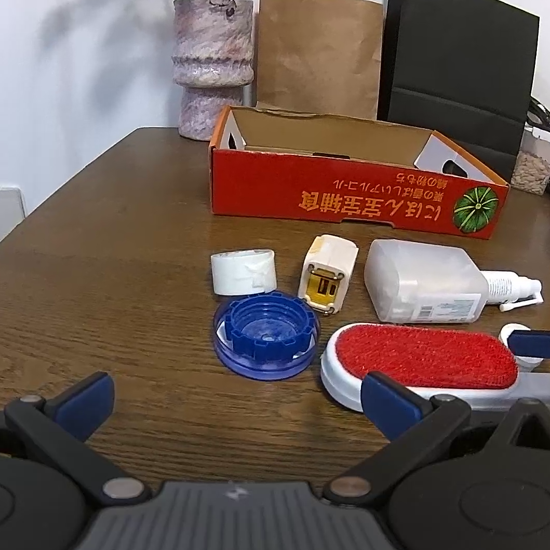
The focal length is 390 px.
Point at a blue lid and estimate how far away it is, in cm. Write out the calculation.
Position in the image: (265, 337)
Edges: (213, 336), (317, 336)
Apparent span = 317 − 213 = 104 px
Actual span ≈ 6.2 cm
Depth = focal length × actual span ÷ apparent span = 390 × 6.2 ÷ 104 = 23.2 cm
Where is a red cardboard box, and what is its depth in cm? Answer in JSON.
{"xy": [276, 163], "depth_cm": 34.6}
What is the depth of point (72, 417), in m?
0.104
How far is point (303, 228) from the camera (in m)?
0.372
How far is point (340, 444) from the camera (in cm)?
18.6
